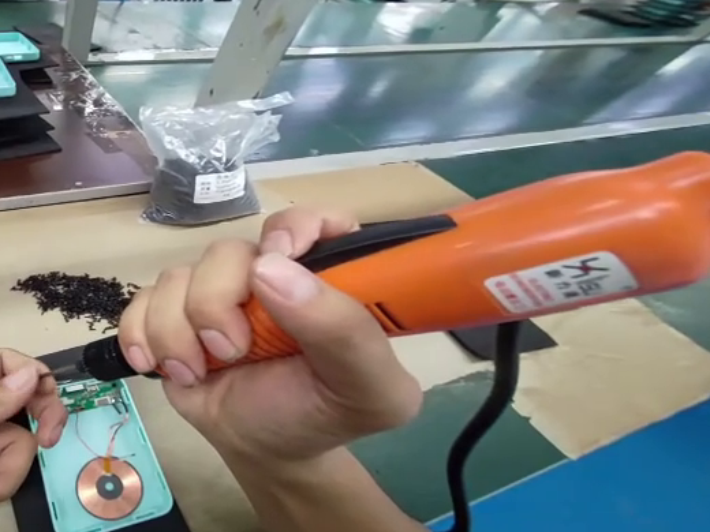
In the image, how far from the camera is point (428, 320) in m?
0.164

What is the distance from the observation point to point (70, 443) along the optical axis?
24.8 cm

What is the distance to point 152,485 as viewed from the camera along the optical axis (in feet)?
0.863

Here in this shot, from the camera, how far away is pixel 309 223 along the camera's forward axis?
160 millimetres

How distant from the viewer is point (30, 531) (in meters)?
0.212

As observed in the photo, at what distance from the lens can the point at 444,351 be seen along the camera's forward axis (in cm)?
50.2

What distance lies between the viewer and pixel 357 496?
215mm

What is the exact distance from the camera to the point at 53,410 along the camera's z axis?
20.3 cm

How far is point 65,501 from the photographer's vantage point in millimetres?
228

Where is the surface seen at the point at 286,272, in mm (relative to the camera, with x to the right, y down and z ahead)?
(-16, 3, 137)
